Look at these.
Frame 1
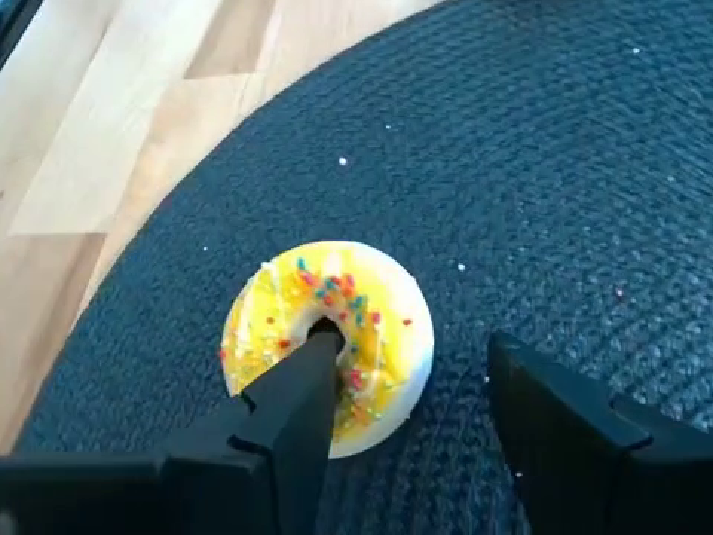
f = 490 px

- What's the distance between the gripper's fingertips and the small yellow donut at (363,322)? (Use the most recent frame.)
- 0.7 inches
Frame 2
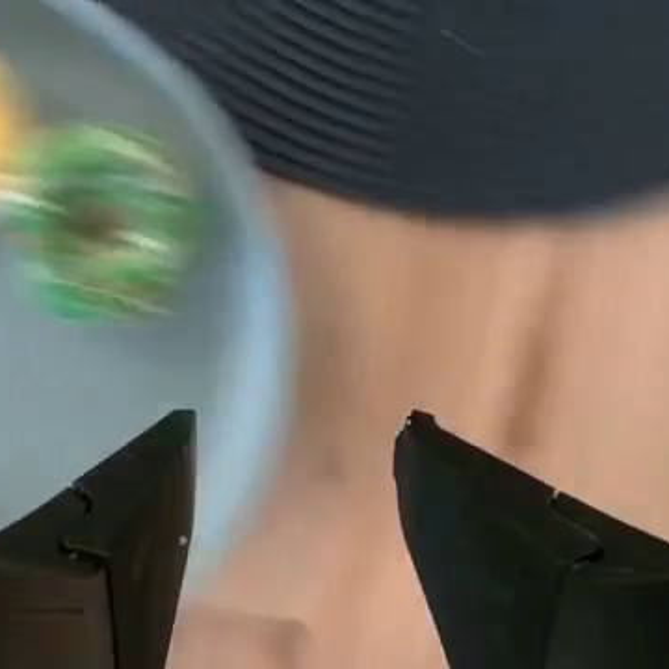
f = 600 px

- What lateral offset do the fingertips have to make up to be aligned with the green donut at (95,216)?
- left: 2.0 inches
